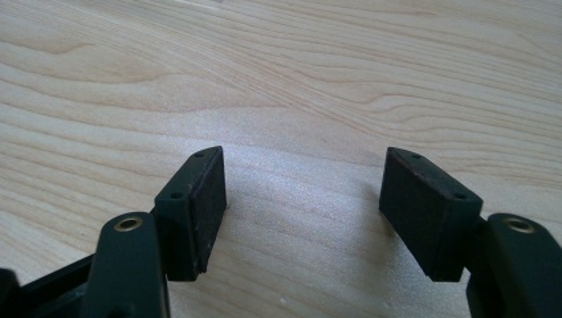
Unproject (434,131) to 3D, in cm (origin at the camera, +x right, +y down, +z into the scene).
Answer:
(6.8, -1.2, 12.3)

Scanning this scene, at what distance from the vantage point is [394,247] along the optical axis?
0.100 meters

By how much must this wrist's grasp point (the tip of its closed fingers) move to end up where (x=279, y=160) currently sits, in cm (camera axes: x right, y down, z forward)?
(-0.8, -0.3, 0.6)

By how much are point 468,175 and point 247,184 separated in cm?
8.8

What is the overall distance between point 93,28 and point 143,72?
0.048 m

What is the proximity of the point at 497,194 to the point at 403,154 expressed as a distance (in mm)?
55

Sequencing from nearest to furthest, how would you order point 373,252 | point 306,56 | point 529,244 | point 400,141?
point 529,244
point 373,252
point 400,141
point 306,56

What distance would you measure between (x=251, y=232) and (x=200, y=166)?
36 mm

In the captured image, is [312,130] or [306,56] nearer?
[312,130]

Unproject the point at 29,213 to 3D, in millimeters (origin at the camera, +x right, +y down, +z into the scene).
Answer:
(-92, 20, 105)

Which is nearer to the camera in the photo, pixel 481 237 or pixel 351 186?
pixel 481 237

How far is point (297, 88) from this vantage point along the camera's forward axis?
13.5 cm

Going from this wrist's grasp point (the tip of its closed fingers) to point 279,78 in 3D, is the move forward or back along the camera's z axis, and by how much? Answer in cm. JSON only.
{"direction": "forward", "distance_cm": 2.7}

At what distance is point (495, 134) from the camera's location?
0.403 feet

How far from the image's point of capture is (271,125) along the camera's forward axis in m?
0.124

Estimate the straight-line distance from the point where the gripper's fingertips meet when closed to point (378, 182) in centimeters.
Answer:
3.1

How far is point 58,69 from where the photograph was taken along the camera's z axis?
14.0 centimetres

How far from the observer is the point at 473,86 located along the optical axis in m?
0.136

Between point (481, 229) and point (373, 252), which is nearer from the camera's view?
point (481, 229)

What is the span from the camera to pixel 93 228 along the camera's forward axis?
0.102 metres

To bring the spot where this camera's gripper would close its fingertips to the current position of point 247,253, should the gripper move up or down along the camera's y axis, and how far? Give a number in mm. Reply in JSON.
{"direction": "down", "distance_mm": 29}

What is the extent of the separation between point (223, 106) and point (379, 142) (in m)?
0.070

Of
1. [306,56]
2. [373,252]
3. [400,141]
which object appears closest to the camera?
[373,252]

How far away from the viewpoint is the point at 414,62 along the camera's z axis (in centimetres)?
14.3

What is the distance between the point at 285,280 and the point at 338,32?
0.419 feet

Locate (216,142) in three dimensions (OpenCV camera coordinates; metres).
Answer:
(-0.026, -0.007, 0.120)

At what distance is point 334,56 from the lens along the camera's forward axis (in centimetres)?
14.5
